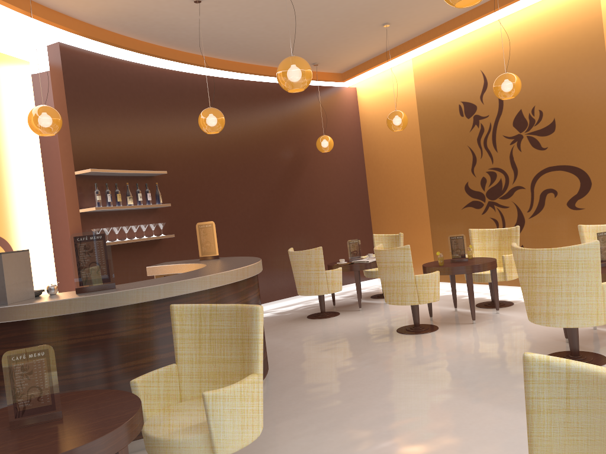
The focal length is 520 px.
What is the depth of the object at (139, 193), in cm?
684.0
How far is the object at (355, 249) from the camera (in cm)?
804.1
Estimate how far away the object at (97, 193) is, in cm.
624.2
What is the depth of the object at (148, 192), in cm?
697.6
